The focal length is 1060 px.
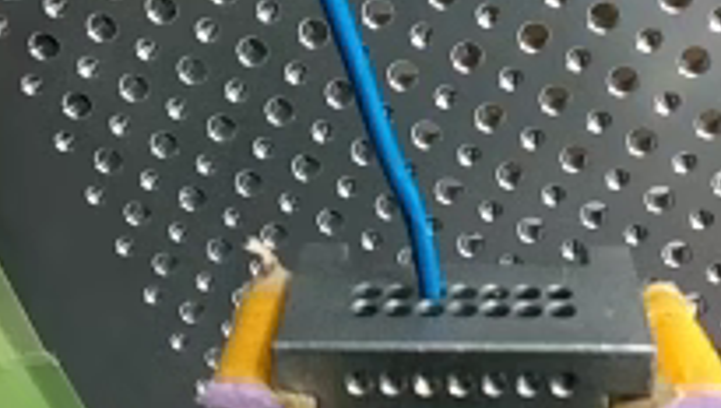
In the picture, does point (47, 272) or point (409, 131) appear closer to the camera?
point (409, 131)

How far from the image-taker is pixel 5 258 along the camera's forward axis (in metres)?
0.37

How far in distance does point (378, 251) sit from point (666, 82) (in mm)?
105

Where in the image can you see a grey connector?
[458,328]

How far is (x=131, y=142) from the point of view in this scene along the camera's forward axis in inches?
13.16

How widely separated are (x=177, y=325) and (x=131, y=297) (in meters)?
0.02

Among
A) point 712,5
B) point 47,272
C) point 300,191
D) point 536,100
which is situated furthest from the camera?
point 47,272

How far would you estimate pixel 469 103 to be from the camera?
30.6 cm

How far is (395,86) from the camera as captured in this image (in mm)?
308

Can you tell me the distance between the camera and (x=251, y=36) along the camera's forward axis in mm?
308

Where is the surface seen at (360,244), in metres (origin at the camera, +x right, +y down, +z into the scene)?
(0.000, 0.013, 0.337)

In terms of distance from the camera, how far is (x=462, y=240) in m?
0.33

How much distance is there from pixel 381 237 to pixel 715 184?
105 mm

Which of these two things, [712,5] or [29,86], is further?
[29,86]

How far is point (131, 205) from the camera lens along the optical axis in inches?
13.71

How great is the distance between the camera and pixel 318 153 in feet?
1.06

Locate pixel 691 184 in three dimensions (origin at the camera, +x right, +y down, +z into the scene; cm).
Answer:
(9.7, -0.6, 30.5)
